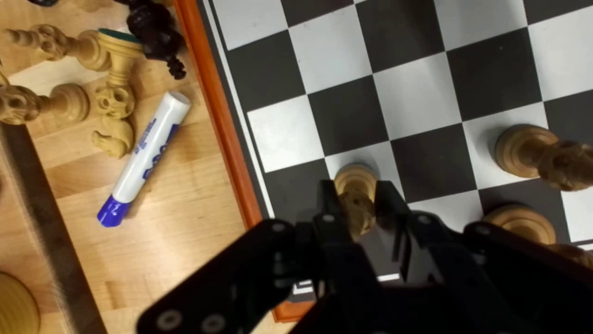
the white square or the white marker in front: The white square.
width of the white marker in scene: 0.02 metres.
